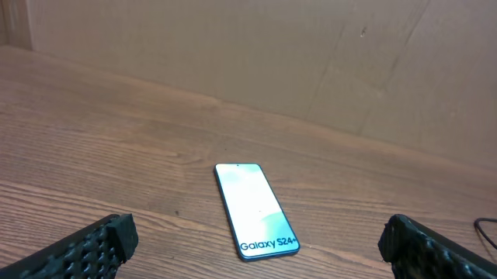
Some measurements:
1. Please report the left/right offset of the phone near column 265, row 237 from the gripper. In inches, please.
Right by 0.7 in.
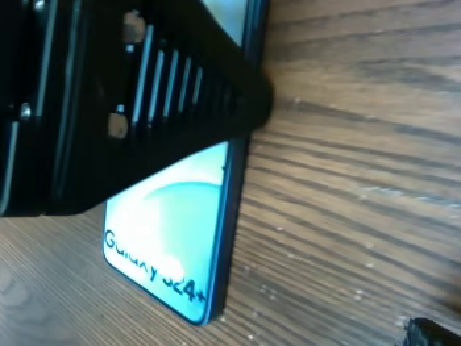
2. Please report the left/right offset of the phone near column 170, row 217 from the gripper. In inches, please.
Left by 0.4 in.
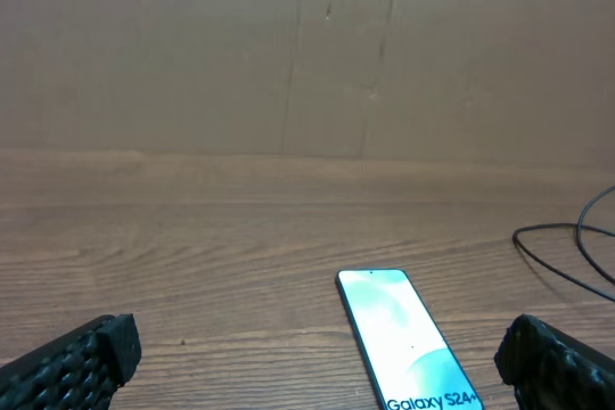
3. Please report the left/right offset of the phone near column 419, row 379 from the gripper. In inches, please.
Right by 3.4 in.
